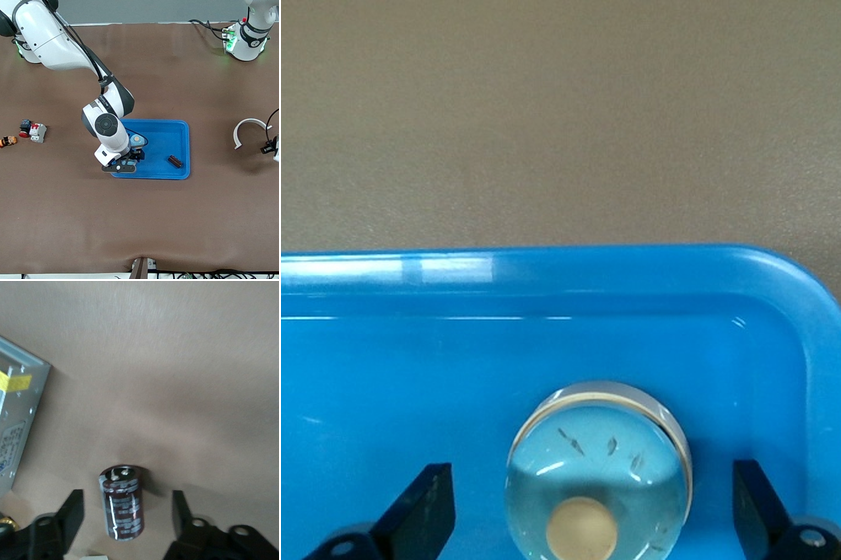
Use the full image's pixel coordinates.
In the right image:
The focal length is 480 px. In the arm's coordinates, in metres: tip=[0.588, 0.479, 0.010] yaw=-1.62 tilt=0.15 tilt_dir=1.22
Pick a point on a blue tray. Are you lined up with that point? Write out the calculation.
Blue tray: pixel (598, 277)
Going straight down, the gripper lands at: (593, 469)
Error right in the image: about 0.008 m
Error up in the image: about 0.067 m
Image right, in the arm's axes = (cos(yaw), sin(yaw)) = (cos(-1.62), sin(-1.62)) = (-0.049, -0.999)
Image up, in the arm's axes = (-sin(yaw), cos(yaw)) = (0.999, -0.049)
Move = error right * image right + error up * image up = 0.008 * (-0.049, -0.999) + 0.067 * (0.999, -0.049) = (0.067, -0.011) m
Goal = tip + move = (0.588, 0.479) + (0.067, -0.011) = (0.655, 0.468) m
Length of the move = sqrt(0.067^2 + (-0.011)^2) = 0.068 m
Lined up (within 0.02 m)? 0.068 >= 0.02, so no
